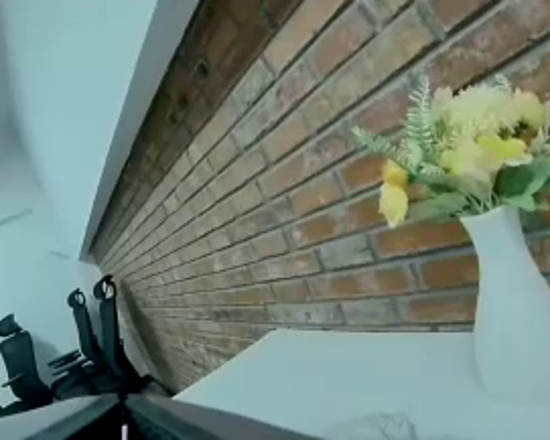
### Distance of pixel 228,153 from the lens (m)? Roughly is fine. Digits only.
0.70

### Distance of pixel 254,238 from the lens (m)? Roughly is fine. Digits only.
0.75

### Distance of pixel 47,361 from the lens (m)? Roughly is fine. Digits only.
2.02

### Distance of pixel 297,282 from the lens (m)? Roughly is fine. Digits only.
0.70

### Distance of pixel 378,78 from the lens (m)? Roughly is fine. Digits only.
0.43

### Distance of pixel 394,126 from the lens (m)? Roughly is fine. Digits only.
0.45

